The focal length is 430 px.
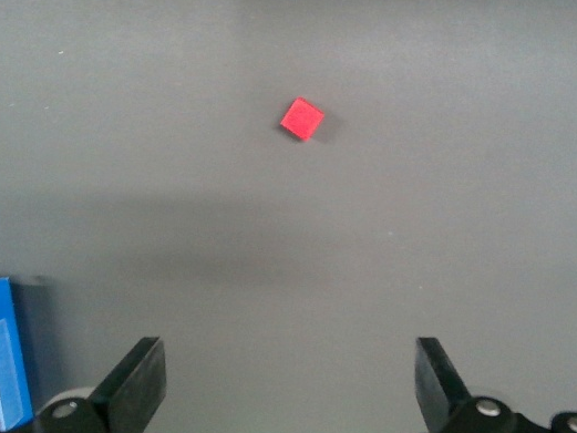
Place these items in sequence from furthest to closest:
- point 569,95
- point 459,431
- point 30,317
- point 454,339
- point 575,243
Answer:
1. point 30,317
2. point 454,339
3. point 575,243
4. point 569,95
5. point 459,431

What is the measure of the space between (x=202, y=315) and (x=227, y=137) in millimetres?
246

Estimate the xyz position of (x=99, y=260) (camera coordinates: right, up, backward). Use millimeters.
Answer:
(-253, -59, -586)

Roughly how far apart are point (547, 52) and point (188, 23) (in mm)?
415

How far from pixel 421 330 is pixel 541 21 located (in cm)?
40.9

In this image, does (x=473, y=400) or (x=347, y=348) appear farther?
(x=347, y=348)

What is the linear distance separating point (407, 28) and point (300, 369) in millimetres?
468

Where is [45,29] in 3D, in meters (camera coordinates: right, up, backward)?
(-0.284, 0.220, -0.506)

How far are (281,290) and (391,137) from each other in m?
0.245

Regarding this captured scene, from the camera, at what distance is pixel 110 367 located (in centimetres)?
63.3

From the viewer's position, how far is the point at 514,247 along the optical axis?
53.8cm

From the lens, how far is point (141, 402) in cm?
13.7

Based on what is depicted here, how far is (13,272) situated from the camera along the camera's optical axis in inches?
23.66

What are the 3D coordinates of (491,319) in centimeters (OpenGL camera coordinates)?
(27.4, -13.9, -56.9)

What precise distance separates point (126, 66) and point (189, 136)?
0.109 m

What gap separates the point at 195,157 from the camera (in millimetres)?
536

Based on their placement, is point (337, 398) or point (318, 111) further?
point (337, 398)

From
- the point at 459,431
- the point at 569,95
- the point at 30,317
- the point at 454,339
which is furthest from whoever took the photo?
the point at 30,317

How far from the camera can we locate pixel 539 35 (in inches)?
18.31

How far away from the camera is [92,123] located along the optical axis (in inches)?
21.02

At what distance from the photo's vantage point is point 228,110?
1.695 feet

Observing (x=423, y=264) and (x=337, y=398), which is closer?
(x=423, y=264)

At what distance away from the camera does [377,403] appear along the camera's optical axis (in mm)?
620
